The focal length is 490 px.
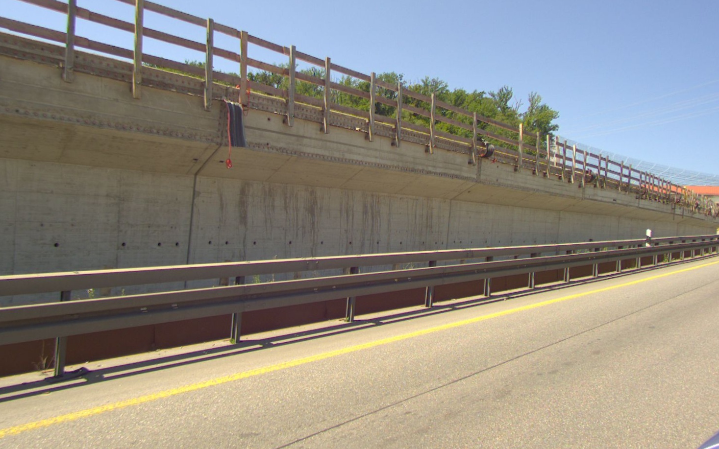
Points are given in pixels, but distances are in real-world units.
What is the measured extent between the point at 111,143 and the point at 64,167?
0.99 m

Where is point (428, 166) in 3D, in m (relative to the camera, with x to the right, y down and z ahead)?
(2.01, -1.68, 14.76)

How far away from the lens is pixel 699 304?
946cm

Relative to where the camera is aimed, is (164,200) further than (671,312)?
Yes

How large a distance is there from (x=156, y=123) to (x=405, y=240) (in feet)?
30.2

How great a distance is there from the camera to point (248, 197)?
11.3 metres

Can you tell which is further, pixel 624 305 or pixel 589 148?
pixel 589 148

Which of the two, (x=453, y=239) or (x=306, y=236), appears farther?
(x=453, y=239)

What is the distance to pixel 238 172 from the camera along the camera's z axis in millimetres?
10827

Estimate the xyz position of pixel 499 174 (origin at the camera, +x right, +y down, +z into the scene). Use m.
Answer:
(4.93, -1.73, 17.93)

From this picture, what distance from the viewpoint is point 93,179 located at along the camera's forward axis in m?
8.72

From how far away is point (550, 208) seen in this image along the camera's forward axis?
24.0m

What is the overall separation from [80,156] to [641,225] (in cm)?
3721

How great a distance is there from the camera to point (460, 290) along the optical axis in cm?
1060

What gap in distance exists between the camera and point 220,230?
10.8 metres

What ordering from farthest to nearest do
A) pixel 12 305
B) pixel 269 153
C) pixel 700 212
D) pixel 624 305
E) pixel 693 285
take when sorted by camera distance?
pixel 700 212 > pixel 693 285 > pixel 269 153 > pixel 624 305 > pixel 12 305

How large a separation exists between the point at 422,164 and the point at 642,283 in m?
6.21

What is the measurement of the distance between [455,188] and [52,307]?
1282cm

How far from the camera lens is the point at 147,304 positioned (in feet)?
31.4

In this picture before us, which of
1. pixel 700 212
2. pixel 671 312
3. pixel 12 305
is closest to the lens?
pixel 12 305

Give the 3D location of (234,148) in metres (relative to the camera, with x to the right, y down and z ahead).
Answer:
(-2.59, -1.51, 9.84)

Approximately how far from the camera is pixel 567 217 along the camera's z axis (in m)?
25.5

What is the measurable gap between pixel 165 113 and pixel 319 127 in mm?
3839
